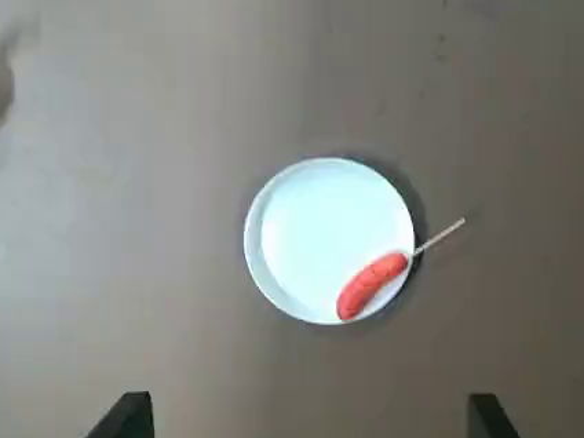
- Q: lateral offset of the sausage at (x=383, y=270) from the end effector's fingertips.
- 5.0 centimetres right to line up with the sausage at (x=383, y=270).
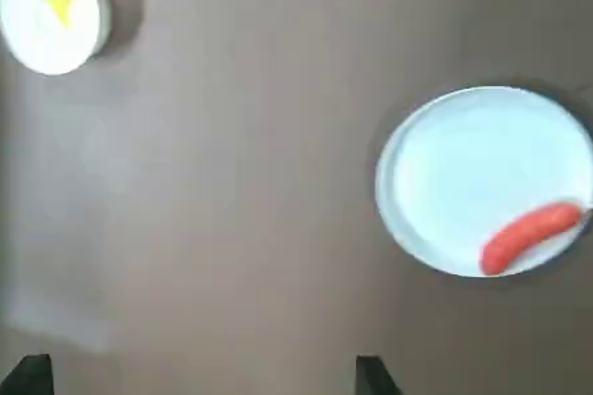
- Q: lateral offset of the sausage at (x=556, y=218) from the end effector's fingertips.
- 28.9 centimetres right to line up with the sausage at (x=556, y=218).
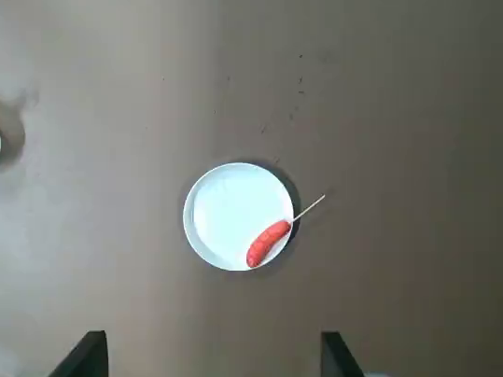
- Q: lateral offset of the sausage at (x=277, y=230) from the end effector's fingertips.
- 7.5 centimetres right to line up with the sausage at (x=277, y=230).
